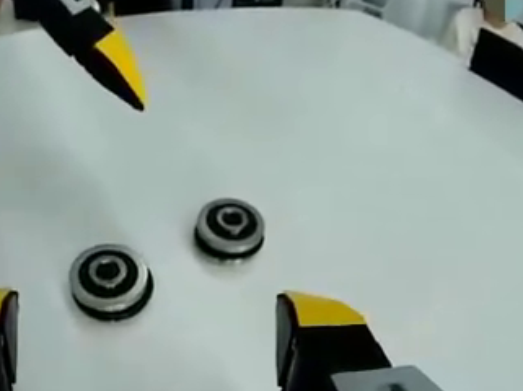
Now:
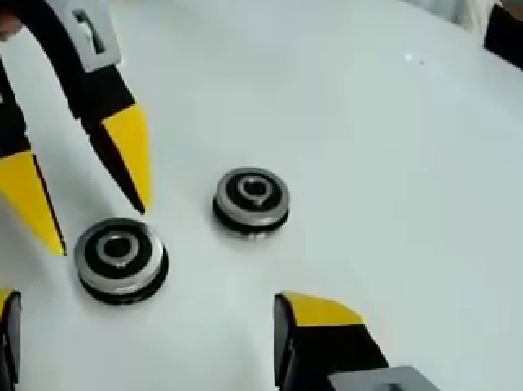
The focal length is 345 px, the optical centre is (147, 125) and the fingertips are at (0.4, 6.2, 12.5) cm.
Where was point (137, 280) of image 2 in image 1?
[125, 299]
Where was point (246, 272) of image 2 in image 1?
[225, 294]
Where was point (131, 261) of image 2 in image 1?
[119, 283]
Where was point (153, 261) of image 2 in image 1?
[140, 283]
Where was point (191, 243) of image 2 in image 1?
[174, 267]
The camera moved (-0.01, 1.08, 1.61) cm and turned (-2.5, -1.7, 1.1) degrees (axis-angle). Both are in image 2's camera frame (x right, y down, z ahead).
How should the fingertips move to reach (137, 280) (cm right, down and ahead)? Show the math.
Match in image 1: (125, 299)
Lens distortion: too large to triangulate
Depth ≈ 14.0 cm
Right of the camera ≈ -0.4 cm
Down from the camera ≈ 6.8 cm
From the fingertips = (right, down, depth) − fingertips = (-0.4, 6.8, 14.0) − (0.4, 6.2, 12.5) = (-0.8, 0.6, 1.5) cm
Between the fingers? maybe
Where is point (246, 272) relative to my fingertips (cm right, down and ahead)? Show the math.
Match in image 1: (225, 294)
Lens distortion: too large to triangulate
Depth ≈ 15.9 cm
Right of the camera ≈ 5.0 cm
Down from the camera ≈ 7.5 cm
From the fingertips = (right, down, depth) − fingertips = (5.0, 7.5, 15.9) − (0.4, 6.2, 12.5) = (4.6, 1.3, 3.4) cm
Between the fingers? no
